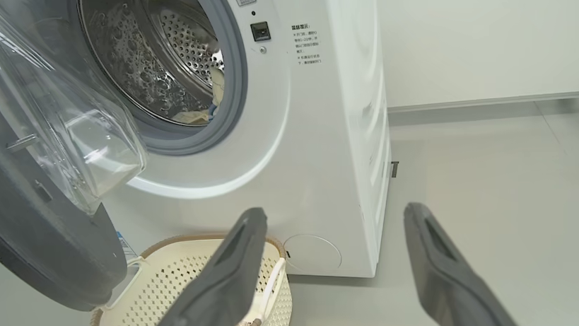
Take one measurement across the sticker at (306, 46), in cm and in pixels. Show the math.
Real span ≈ 4.6 cm
Opposite edges: (303, 23), (309, 64)
Span in the image = √((309 - 303)² + (64 - 23)²) = 41 px
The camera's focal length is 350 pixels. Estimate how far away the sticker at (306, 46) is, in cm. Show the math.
Distance = focal length · real span / span in the image = 350 · 4.6 / 41 = 39.3 cm
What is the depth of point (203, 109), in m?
0.71
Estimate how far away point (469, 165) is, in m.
0.91
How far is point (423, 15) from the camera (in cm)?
94.2
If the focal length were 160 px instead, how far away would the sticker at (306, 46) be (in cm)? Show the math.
Distance = focal length · real span / span in the image = 160 · 4.6 / 41 = 18.0 cm
